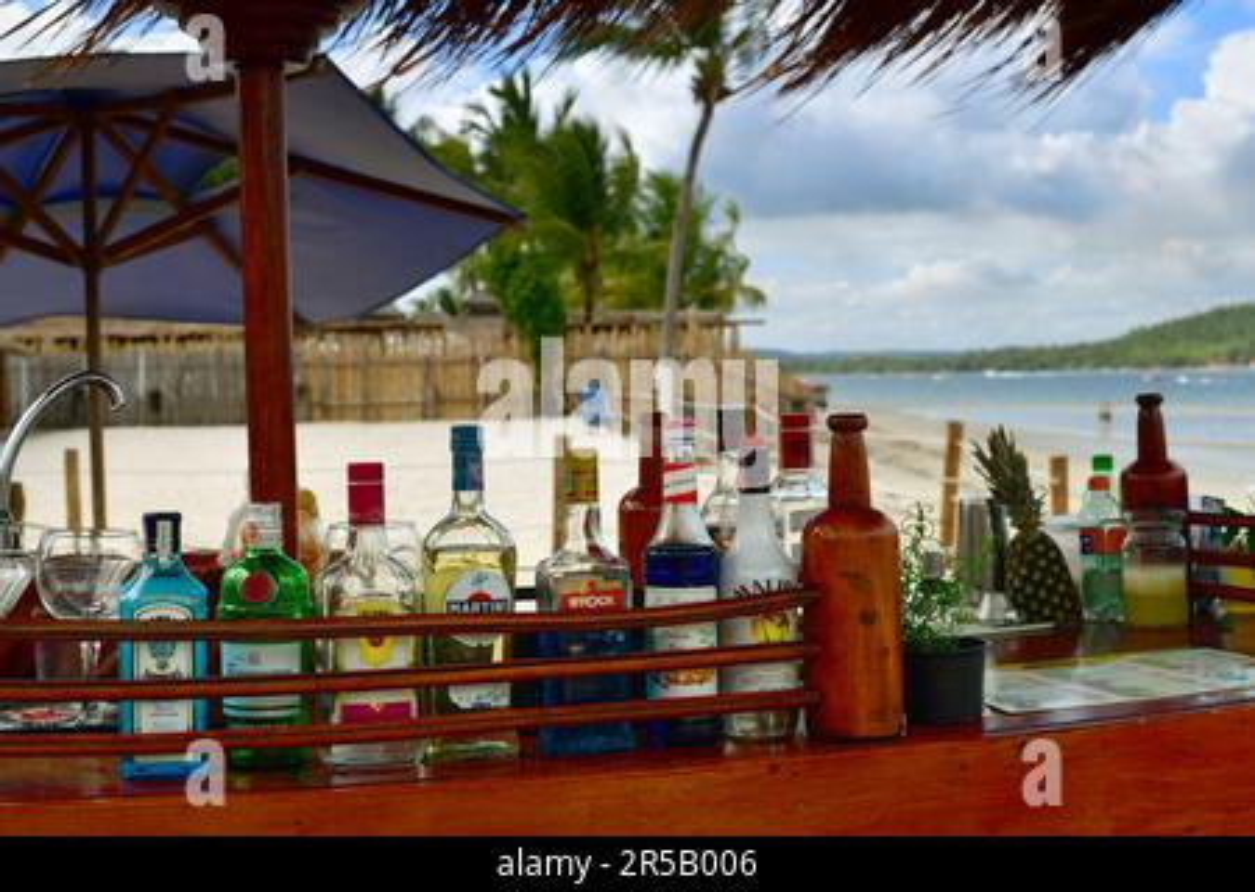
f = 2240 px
**What's the distance to the green glass bottle @ (266, 600) from the camera position, in metres? Tell me briefly.**
It's 2.00 m away.

**Where along the depth axis is the clear glass bottle @ (469, 589), counting from the camera, in metres? Tell me briefly.**
The depth is 2.04 m.

**Check if the pineapple @ (1027, 542) is closer to camera than the amber bottle @ (854, 600). Reply YES or NO.**
NO.

**Looking at this photo, would you say the point at (1097, 544) is nearer to the camera than the drinking glass @ (82, 597)? Reply YES or NO.**
NO.

**At what distance from the camera does the point at (860, 48) appear, in metres? Tell me briefly.**
Close to 2.64 m.

**closest to cam between the point at (832, 634) and the point at (907, 40)? Tell me briefly.**
The point at (832, 634), it seems.

